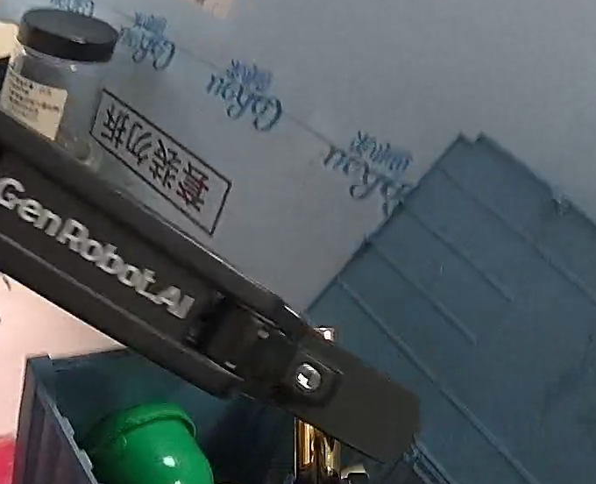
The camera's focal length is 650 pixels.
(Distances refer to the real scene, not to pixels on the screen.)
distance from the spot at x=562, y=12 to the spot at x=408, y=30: 6.9 cm
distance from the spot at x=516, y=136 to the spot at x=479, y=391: 10.6 cm
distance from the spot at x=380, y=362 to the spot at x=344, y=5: 16.5 cm
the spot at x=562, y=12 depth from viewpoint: 23.1 cm
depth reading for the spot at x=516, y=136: 25.2 cm
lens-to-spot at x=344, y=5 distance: 29.1 cm
